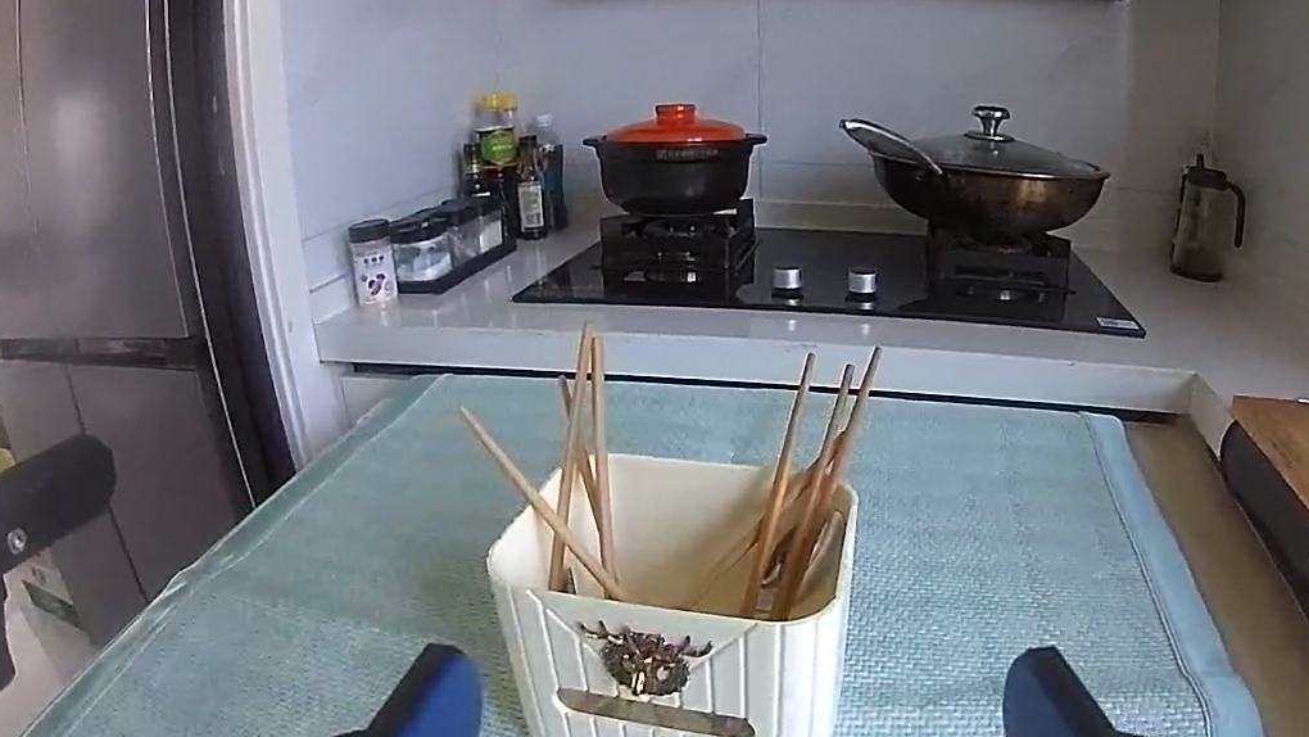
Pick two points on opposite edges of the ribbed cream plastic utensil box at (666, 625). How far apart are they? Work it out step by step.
True span ≈ 15.6 cm
Edges: (496, 606), (843, 645)
Span in pixels = √((843 − 496)² + (645 − 606)²) = 349 px
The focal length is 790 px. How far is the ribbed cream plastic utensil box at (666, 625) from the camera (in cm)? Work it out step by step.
Distance from the camera = focal length × true span / span in pixels = 790 × 15.6 / 349 = 35.3 cm
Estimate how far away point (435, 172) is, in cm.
114.2
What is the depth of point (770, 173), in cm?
129.2
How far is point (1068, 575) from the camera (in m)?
0.532
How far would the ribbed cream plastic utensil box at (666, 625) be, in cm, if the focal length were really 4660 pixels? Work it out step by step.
Distance from the camera = focal length × true span / span in pixels = 4660 × 15.6 / 349 = 208.3 cm
